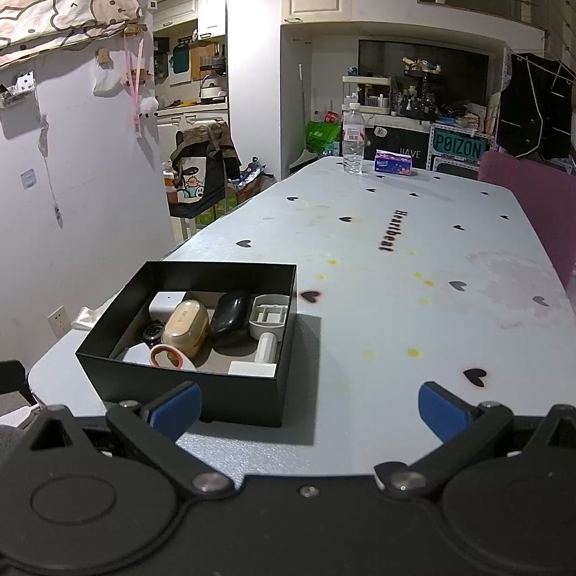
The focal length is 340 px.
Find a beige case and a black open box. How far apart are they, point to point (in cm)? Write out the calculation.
Beige case: pixel (185, 327), depth: about 34.0 cm
Black open box: pixel (237, 398), depth: about 26.8 cm
Difference in the image plane: about 9.0 cm
Depth difference = 34.0 - 26.8 = 7.2 cm
Total distance = sqrt(difference in the image plane^2 + depth difference^2) = sqrt(9.0^2 + 7.2^2) = 11.5 cm
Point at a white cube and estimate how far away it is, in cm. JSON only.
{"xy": [167, 301], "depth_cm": 39.4}
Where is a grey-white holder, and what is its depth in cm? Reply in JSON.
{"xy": [270, 314], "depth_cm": 40.2}
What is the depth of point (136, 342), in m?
0.363
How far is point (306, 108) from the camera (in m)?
2.318
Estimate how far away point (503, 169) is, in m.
1.561
